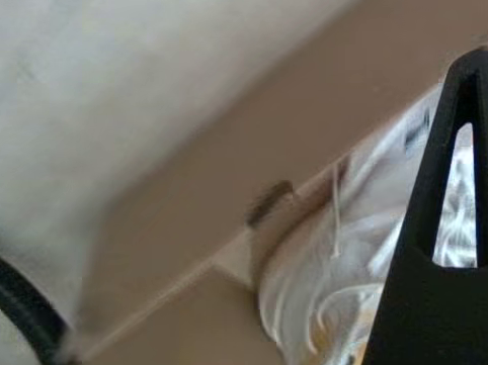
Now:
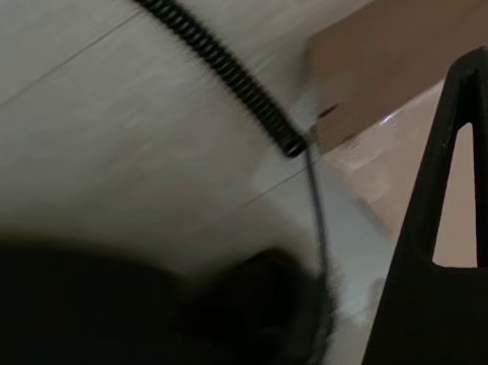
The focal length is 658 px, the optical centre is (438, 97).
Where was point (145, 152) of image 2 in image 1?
out of view
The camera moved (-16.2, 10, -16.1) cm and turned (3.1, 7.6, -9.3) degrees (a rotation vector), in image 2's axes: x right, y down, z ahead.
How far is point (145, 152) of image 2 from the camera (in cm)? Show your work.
Same point in image 1: out of view, so can't triangulate
Depth: about 56.3 cm
